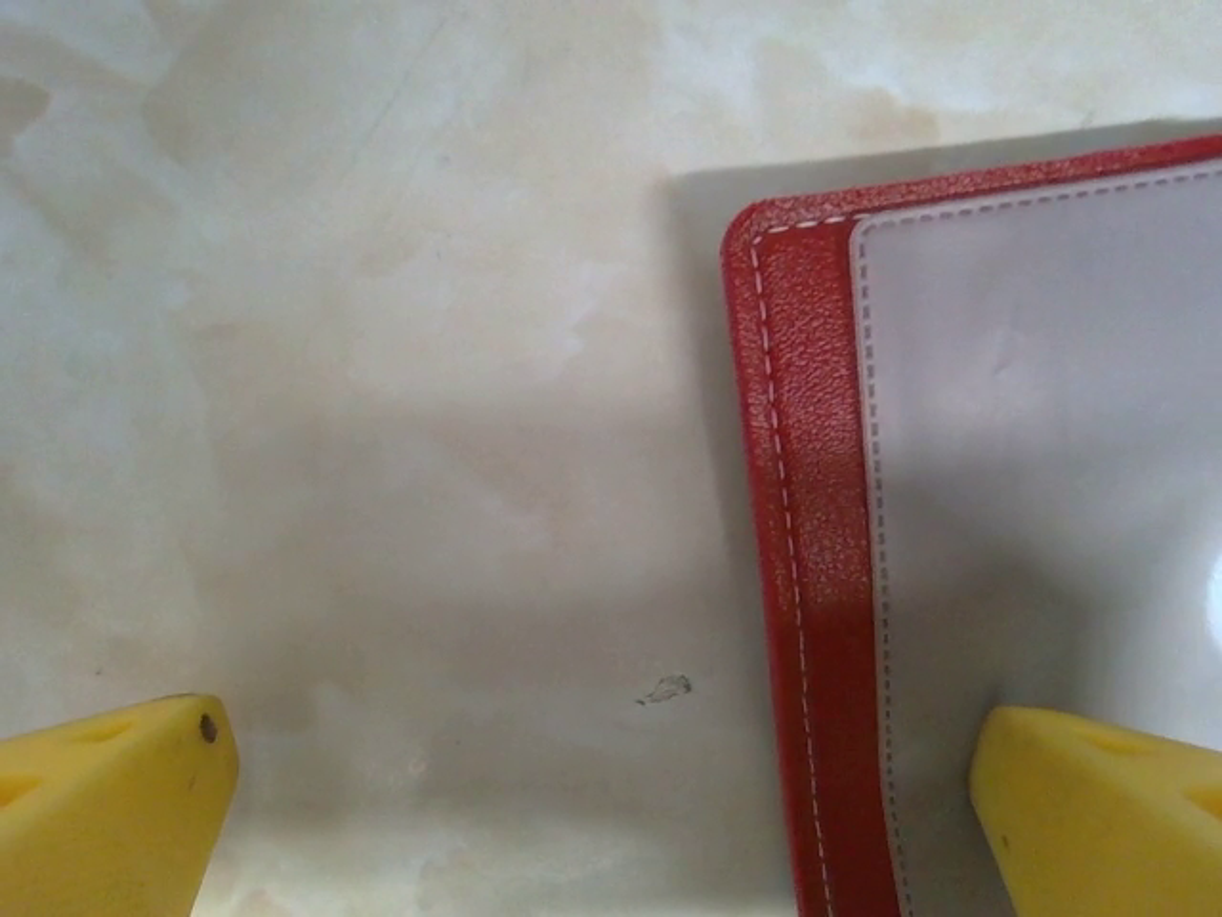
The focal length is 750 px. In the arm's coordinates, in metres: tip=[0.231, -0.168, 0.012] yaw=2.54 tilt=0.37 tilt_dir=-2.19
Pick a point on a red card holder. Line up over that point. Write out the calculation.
Red card holder: pixel (787, 266)
Where the gripper would land: (604, 726)
Gap right in the picture ≈ 0.020 m
Gap up in the picture ≈ 0.057 m
Picture right, in the arm's axes = (cos(yaw), sin(yaw)) = (cos(2.54), sin(2.54)) = (-0.824, 0.566)
Picture up, in the arm's axes = (-sin(yaw), cos(yaw)) = (-0.566, -0.824)
Move = gap right × picture right + gap up × picture up = 0.020 × (-0.824, 0.566) + 0.057 × (-0.566, -0.824) = (-0.049, -0.036) m
Target = tip + move = (0.231, -0.168) + (-0.049, -0.036) = (0.182, -0.204) m
Distance to move = √((-0.049)² + (-0.036)²) = 0.061 m
Lined up before the move (within 0.02 m)? 0.061 ≥ 0.02, so no
